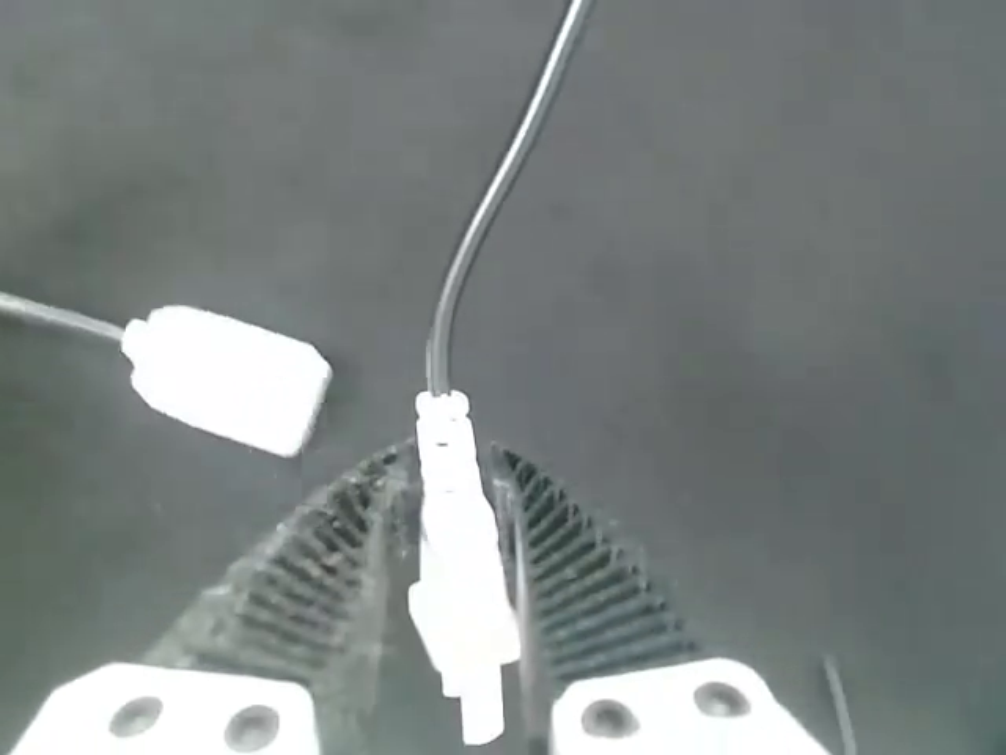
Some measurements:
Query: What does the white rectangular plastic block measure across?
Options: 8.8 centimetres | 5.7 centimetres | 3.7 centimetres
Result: 3.7 centimetres
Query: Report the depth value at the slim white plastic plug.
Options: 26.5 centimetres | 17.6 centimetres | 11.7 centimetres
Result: 11.7 centimetres
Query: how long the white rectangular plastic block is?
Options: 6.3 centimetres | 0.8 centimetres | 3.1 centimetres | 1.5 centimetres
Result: 6.3 centimetres
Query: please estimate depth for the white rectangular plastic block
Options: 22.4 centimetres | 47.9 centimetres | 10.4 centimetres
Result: 22.4 centimetres
